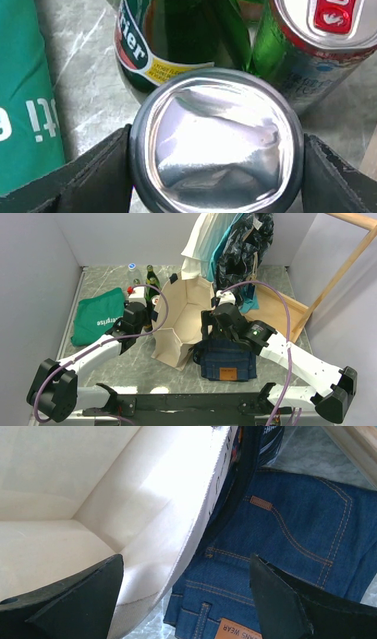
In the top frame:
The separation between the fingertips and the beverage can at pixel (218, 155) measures 2.0 centimetres.
